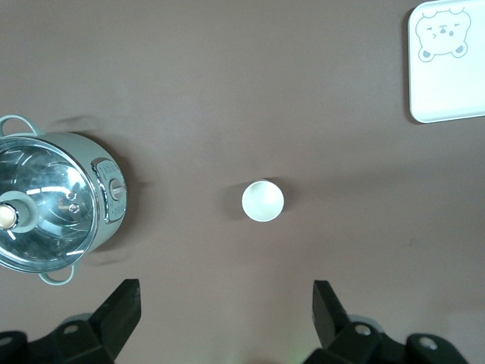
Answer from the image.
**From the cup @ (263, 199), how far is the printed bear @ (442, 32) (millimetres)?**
469 millimetres

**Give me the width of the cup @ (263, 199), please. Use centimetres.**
7.5 centimetres

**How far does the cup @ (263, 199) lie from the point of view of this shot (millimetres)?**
546 millimetres

